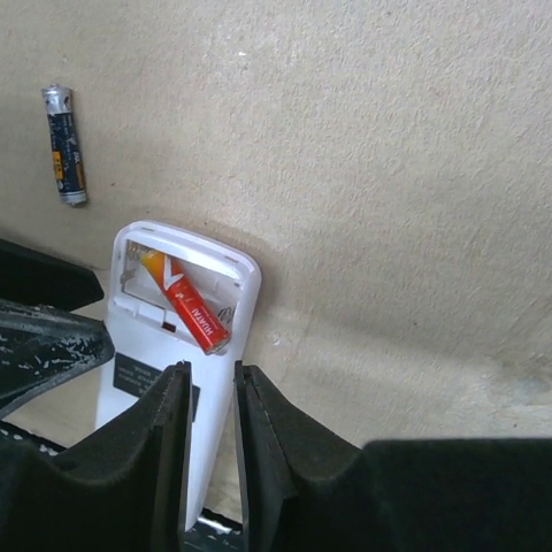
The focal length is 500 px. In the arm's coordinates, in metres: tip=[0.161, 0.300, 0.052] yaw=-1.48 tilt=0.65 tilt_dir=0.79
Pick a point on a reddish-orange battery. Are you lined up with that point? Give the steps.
Reddish-orange battery: at (212, 336)
Going straight down, the gripper lands at: (248, 336)
Gap right in the image ≈ -0.010 m
Gap up in the image ≈ 0.002 m
Image right, in the arm's axes = (cos(yaw), sin(yaw)) = (cos(-1.48), sin(-1.48)) = (0.091, -0.996)
Image up, in the arm's axes = (-sin(yaw), cos(yaw)) = (0.996, 0.091)
Move = gap right × image right + gap up × image up = -0.010 × (0.091, -0.996) + 0.002 × (0.996, 0.091) = (0.001, 0.010) m
Goal = tip + move = (0.161, 0.300) + (0.001, 0.010) = (0.162, 0.310) m
Distance to move = √(0.001² + 0.010²) = 0.010 m
Lined up (within 0.02 m)? 0.010 < 0.02, so yes
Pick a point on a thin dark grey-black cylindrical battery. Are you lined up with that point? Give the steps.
Thin dark grey-black cylindrical battery: at (66, 154)
Going straight down, the gripper lands at: (248, 336)
Gap right in the image ≈ -0.074 m
Gap up in the image ≈ 0.058 m
Image right, in the arm's axes = (cos(yaw), sin(yaw)) = (cos(-1.48), sin(-1.48)) = (0.091, -0.996)
Image up, in the arm's axes = (-sin(yaw), cos(yaw)) = (0.996, 0.091)
Move = gap right × image right + gap up × image up = -0.074 × (0.091, -0.996) + 0.058 × (0.996, 0.091) = (0.051, 0.079) m
Goal = tip + move = (0.161, 0.300) + (0.051, 0.079) = (0.212, 0.379) m
Distance to move = √(0.051² + 0.079²) = 0.094 m
Lined up (within 0.02 m)? 0.094 ≥ 0.02, so no
